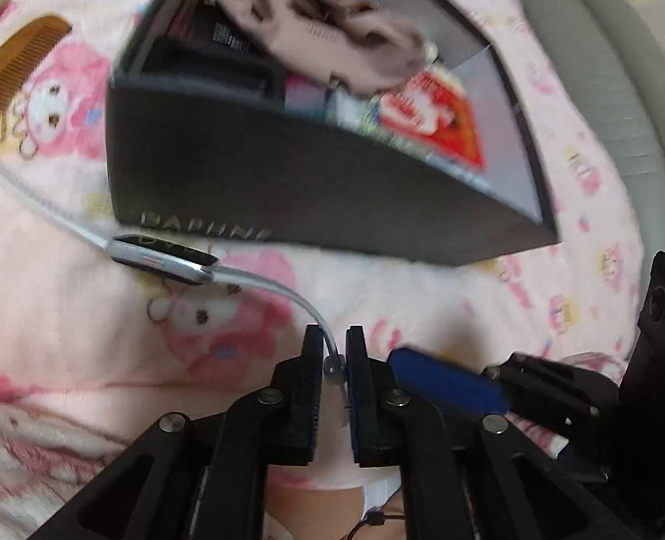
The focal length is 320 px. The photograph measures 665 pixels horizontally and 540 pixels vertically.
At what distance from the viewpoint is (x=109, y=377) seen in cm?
10.8

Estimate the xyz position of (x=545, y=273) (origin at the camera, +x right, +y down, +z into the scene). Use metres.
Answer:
(0.289, 0.008, 0.360)

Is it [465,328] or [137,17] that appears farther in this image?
[465,328]

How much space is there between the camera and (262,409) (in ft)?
0.244

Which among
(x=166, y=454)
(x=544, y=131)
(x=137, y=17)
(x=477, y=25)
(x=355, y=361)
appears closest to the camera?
(x=166, y=454)

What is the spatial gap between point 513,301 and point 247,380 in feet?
0.932

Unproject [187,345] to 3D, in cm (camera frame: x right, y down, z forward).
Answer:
(-6.5, 3.4, 12.9)

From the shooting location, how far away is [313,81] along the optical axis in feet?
0.517

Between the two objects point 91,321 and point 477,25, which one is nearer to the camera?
point 91,321

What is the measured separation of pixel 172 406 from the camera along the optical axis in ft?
0.400

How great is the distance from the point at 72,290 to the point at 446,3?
0.314 m

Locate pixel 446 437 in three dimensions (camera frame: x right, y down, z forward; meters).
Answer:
(0.027, 0.039, 0.063)

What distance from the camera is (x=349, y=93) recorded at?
0.553ft

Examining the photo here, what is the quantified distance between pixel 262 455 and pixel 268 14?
195 millimetres

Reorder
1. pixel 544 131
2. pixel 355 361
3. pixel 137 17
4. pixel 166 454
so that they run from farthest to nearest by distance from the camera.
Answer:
1. pixel 544 131
2. pixel 137 17
3. pixel 355 361
4. pixel 166 454

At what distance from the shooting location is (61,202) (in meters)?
0.105

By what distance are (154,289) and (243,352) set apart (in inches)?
2.02

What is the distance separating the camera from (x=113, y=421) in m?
0.106

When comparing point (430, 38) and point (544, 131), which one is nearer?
point (430, 38)

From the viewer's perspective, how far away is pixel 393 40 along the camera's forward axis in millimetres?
172

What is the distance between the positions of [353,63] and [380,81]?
0.021 metres

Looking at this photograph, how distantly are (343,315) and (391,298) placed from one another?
0.132ft

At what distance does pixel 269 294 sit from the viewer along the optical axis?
153mm
